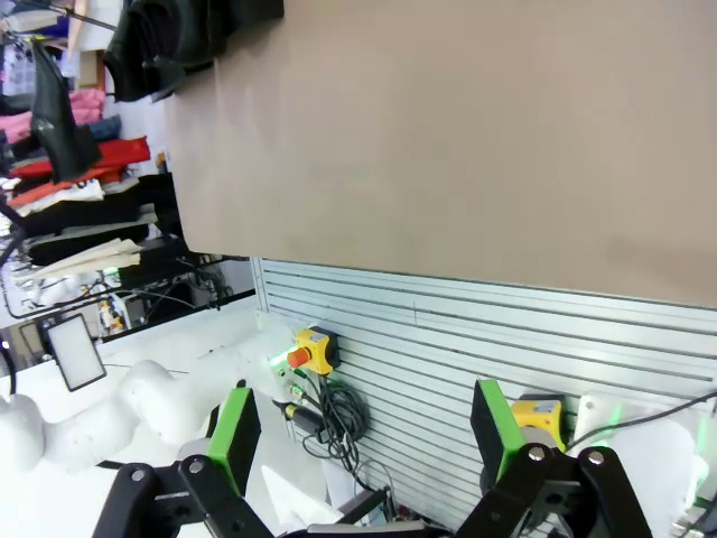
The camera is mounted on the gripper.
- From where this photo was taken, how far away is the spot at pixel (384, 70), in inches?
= 16
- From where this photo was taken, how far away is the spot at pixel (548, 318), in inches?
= 20
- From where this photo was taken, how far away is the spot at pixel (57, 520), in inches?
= 33
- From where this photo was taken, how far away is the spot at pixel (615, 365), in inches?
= 17
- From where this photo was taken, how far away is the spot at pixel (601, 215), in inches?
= 12
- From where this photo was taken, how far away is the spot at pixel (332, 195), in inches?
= 21
